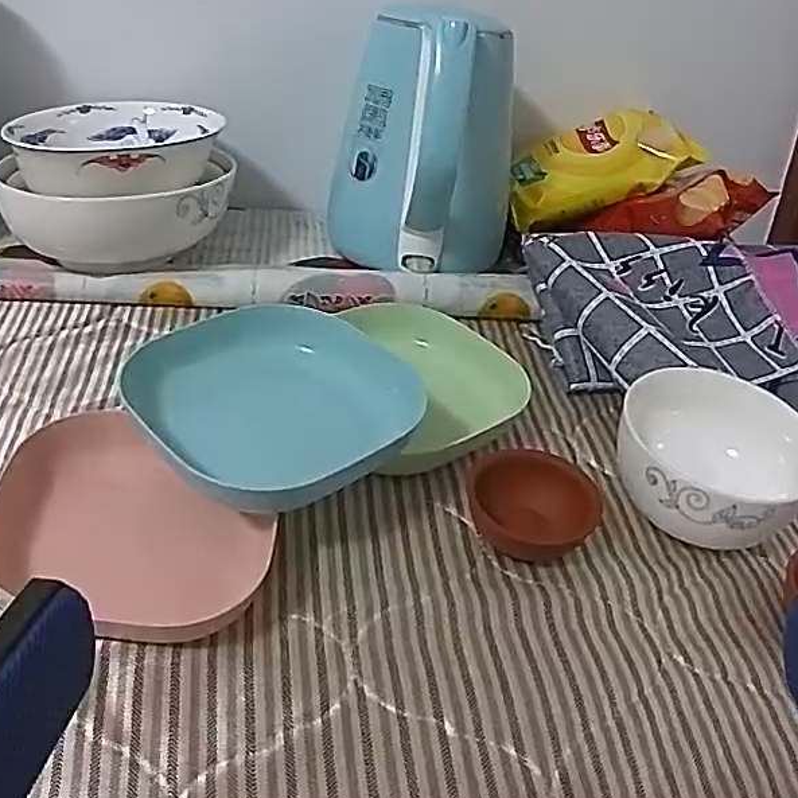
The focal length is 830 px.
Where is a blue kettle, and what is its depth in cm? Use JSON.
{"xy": [428, 135], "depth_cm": 53.0}
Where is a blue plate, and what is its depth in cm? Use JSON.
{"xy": [271, 403], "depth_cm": 43.2}
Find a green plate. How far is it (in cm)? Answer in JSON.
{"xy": [473, 384], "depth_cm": 52.3}
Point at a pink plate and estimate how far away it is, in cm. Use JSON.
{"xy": [85, 506], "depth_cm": 38.7}
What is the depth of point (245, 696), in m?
0.32
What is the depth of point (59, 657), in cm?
9.4
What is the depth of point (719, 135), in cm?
79.1
